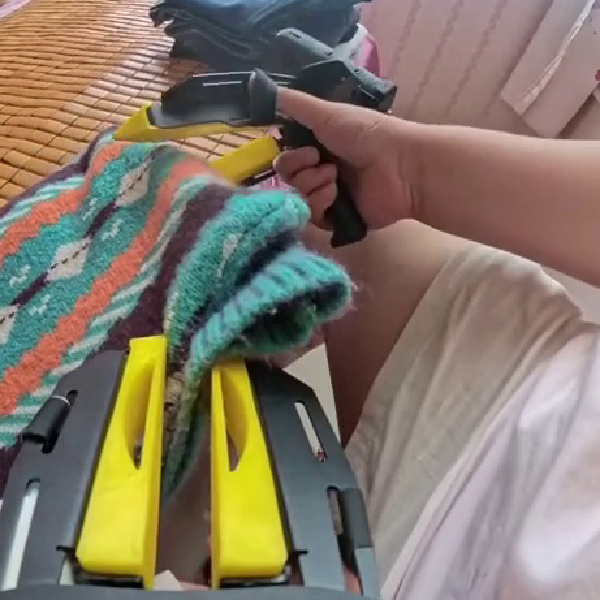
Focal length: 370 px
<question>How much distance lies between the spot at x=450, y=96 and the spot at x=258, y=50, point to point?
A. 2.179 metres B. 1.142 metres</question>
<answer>B</answer>
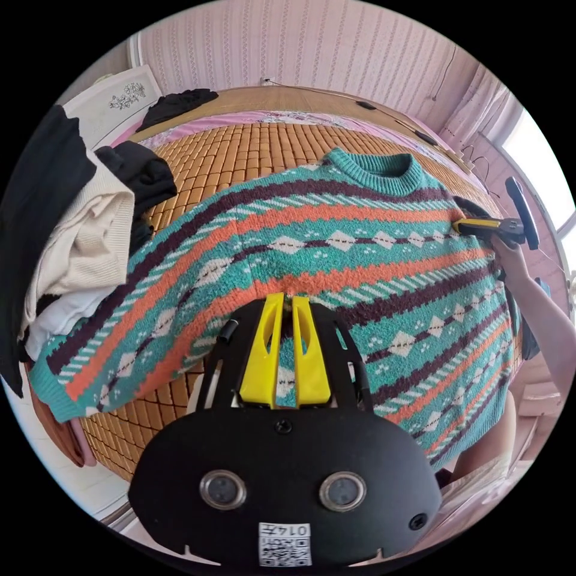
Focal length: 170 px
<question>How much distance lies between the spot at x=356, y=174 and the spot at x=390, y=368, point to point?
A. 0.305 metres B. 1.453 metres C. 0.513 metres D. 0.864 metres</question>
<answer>A</answer>
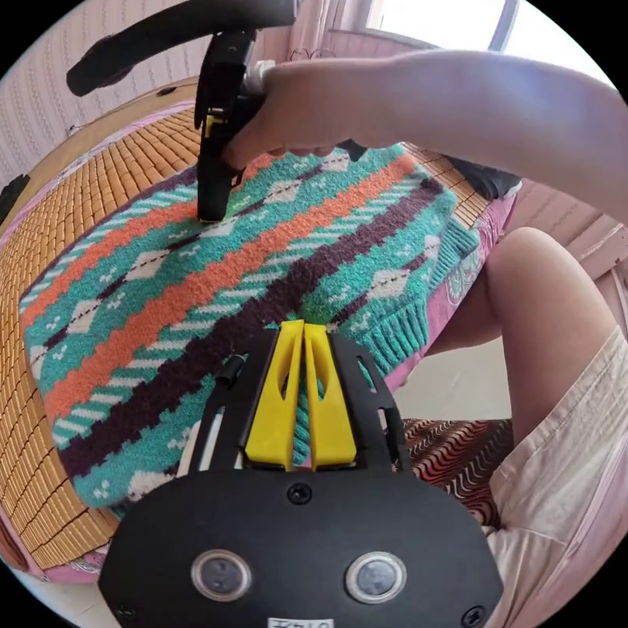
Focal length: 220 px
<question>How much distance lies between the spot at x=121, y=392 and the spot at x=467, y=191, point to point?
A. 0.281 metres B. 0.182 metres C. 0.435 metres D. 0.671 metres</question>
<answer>D</answer>
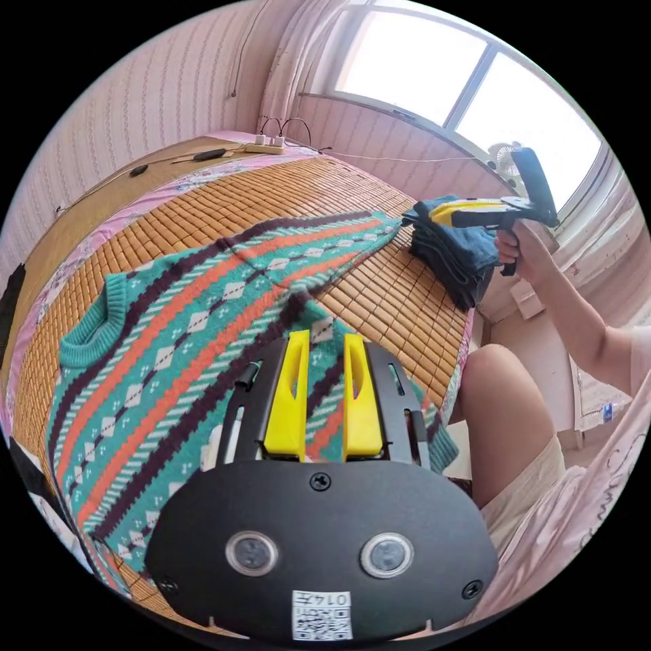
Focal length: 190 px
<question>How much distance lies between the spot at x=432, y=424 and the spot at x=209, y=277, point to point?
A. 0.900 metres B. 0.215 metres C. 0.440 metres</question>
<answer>C</answer>
